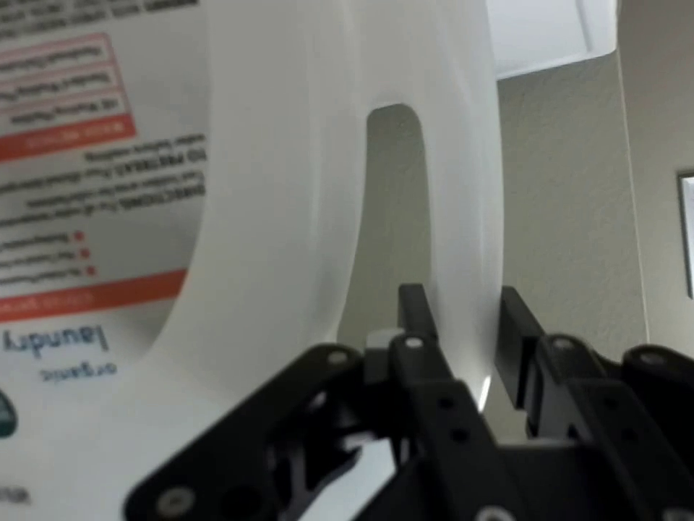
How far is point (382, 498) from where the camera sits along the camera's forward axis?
0.084 m

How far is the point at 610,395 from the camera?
9.9 cm

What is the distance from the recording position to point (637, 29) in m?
2.022

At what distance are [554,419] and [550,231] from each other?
0.870 metres

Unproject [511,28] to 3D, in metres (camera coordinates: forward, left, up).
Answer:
(0.592, -0.185, 0.260)

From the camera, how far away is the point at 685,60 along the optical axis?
77.69 inches

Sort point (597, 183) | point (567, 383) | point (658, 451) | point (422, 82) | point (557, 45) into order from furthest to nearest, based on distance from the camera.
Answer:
point (597, 183)
point (557, 45)
point (422, 82)
point (567, 383)
point (658, 451)

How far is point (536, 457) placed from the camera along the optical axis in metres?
0.091

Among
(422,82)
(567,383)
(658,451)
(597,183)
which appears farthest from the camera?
(597,183)

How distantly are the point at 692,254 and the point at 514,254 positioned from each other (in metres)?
1.587

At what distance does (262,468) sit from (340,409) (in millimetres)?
30

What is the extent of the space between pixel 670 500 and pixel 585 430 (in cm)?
2.0

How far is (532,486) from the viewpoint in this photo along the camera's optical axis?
0.085 m

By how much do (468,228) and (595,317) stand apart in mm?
873

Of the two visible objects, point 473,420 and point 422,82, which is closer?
point 473,420

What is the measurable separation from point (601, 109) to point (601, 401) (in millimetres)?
887

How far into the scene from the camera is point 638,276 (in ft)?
2.915

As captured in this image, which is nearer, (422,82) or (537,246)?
(422,82)

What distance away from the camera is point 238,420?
9.9 centimetres

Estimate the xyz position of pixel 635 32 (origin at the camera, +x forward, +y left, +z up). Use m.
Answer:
(2.027, -1.113, 0.882)

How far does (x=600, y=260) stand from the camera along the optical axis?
0.903m

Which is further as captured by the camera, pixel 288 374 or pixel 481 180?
pixel 481 180

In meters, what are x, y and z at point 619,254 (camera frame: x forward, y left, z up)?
(0.892, -0.464, 0.010)
